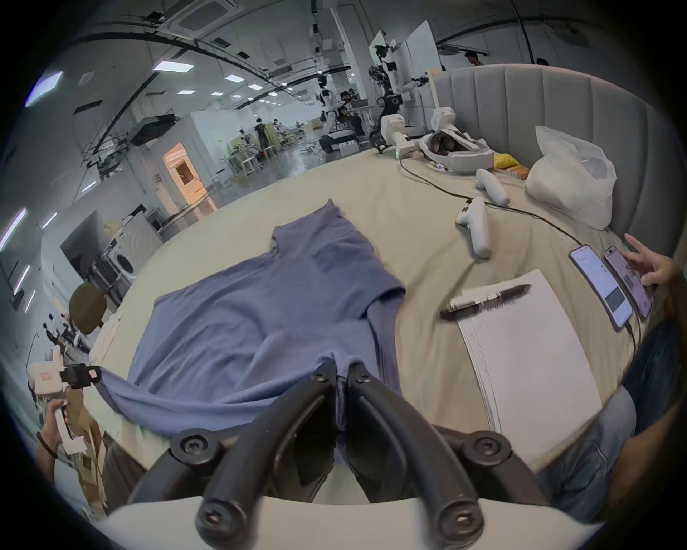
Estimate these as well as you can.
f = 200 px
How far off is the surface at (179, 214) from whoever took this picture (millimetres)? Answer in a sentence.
The photo places the surface at (179, 214) at a depth of 4922 mm.
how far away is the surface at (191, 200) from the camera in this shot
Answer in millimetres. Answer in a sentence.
The photo places the surface at (191, 200) at a depth of 5283 mm.
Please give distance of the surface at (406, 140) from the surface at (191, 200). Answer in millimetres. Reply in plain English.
Straight-line distance, the surface at (406, 140) to the surface at (191, 200): 7344 mm.
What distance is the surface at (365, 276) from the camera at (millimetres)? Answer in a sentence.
The distance between the lens and the surface at (365, 276) is 291 mm.
